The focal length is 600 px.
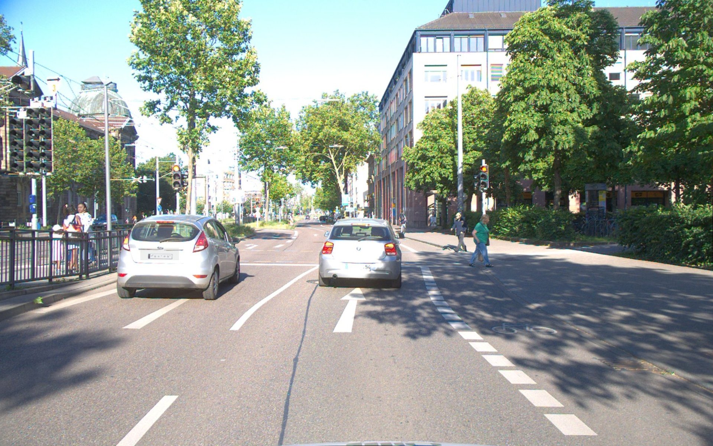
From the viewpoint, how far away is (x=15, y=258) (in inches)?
383

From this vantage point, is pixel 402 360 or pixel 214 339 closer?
pixel 402 360

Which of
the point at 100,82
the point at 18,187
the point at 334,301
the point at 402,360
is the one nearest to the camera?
the point at 402,360

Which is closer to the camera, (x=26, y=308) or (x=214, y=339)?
(x=214, y=339)

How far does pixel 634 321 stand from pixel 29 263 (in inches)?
388

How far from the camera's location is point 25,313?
883 centimetres

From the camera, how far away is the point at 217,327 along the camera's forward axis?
8.30 meters

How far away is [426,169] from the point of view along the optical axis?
43.9m

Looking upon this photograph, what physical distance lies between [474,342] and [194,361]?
11.2ft

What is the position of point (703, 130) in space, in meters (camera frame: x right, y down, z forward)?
(9.20, -2.29, 16.15)

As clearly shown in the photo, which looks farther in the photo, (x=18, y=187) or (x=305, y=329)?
(x=18, y=187)

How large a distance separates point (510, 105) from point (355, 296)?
19.9m

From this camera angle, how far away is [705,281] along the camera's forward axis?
42.3 ft

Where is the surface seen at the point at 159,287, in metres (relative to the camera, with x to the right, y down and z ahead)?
(-3.37, 1.07, 9.97)

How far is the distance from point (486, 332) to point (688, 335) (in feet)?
8.31

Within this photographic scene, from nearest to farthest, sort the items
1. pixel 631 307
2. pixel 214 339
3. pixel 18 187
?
pixel 214 339, pixel 631 307, pixel 18 187

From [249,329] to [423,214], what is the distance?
58.4 meters

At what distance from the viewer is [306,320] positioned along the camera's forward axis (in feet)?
29.5

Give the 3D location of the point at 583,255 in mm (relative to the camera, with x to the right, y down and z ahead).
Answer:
(7770, 1193, 21048)

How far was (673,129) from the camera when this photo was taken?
16.7m

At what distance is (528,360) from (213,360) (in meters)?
3.45

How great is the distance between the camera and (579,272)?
1538 cm

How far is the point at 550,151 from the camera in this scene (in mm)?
28030
